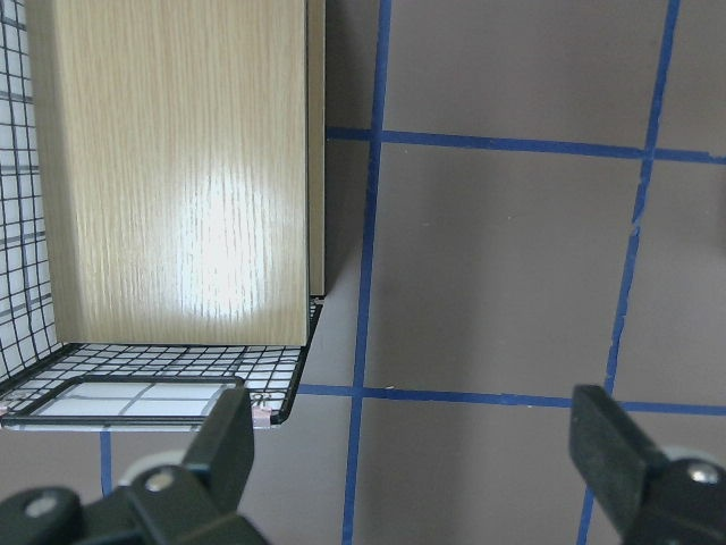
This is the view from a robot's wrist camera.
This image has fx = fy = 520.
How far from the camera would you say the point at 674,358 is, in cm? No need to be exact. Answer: About 50 cm.
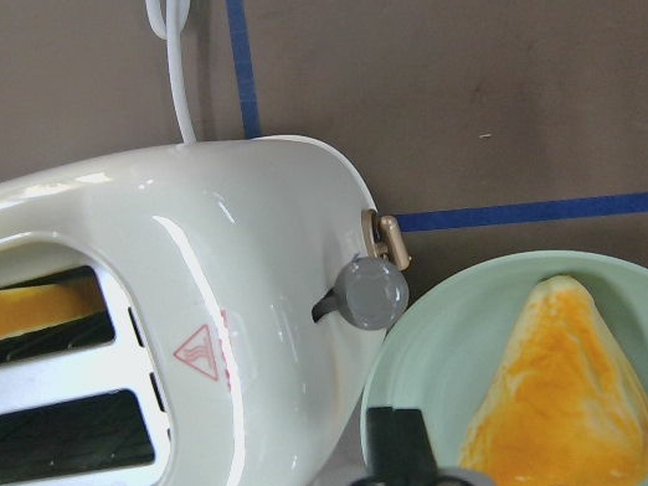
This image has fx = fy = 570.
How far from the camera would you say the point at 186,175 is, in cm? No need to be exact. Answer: About 17 cm.
